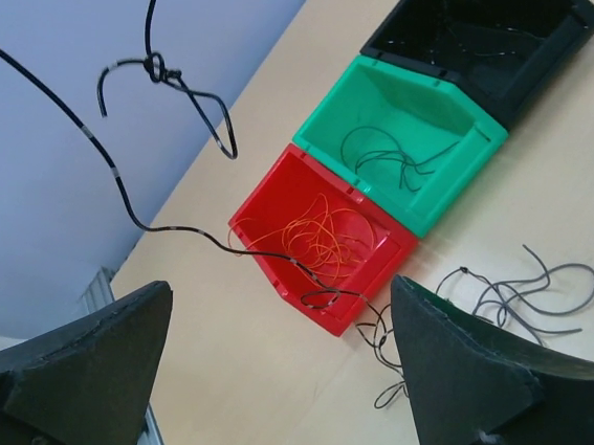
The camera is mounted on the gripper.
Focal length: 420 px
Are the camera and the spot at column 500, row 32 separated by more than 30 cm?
yep
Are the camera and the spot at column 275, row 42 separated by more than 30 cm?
yep
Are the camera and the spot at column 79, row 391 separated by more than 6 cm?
yep
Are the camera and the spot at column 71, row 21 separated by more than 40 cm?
yep
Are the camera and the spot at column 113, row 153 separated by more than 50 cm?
yep
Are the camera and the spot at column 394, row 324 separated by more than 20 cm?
nope
